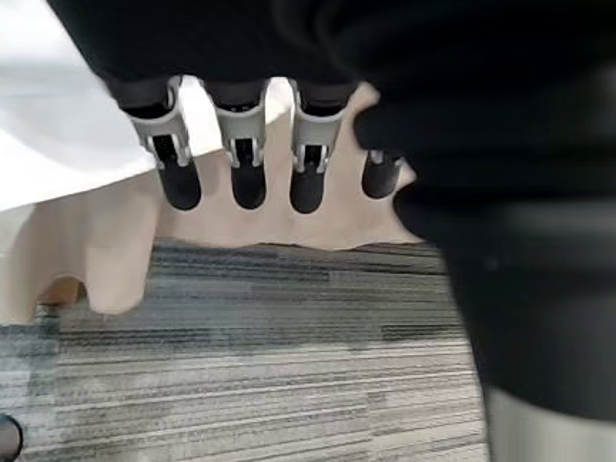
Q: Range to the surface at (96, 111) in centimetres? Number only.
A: 20.0
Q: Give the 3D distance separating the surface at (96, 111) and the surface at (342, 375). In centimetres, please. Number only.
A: 57.4
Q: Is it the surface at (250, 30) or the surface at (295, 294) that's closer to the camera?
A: surface at (250, 30)
